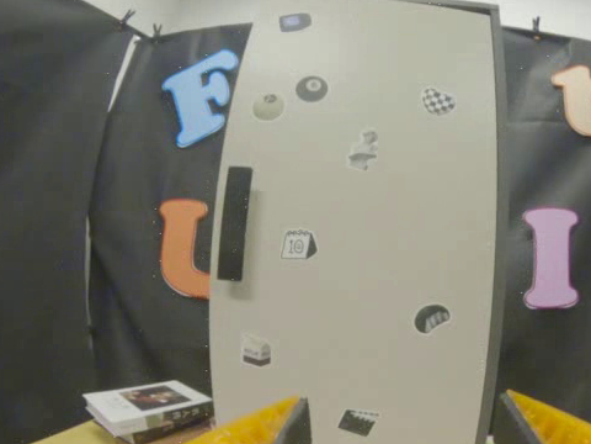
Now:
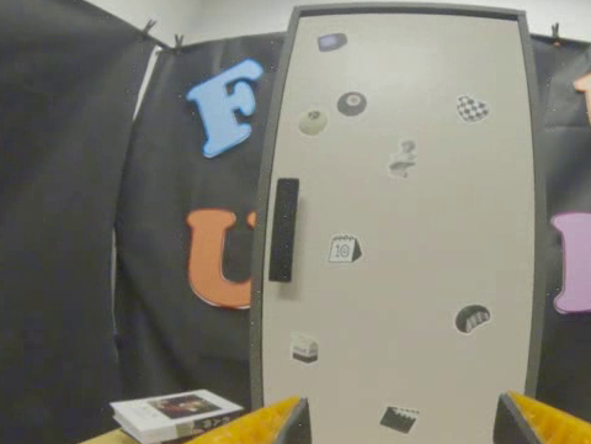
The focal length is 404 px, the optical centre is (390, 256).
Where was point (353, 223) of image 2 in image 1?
[309, 217]
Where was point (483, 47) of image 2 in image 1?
[452, 38]
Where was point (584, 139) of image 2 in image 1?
[559, 135]
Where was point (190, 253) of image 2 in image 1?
[162, 243]
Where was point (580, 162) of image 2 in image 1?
[554, 157]
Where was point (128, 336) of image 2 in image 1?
[102, 326]
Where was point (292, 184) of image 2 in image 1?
[244, 173]
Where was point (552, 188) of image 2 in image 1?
[524, 182]
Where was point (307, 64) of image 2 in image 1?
[265, 47]
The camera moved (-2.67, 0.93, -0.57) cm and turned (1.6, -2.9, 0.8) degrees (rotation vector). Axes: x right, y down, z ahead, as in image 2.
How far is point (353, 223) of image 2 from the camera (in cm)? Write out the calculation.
In image 1: (309, 217)
Lens distortion: too large to triangulate
Depth ≈ 50.6 cm
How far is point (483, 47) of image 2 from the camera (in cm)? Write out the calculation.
In image 1: (452, 38)
Lens distortion: too large to triangulate
Depth ≈ 51.2 cm
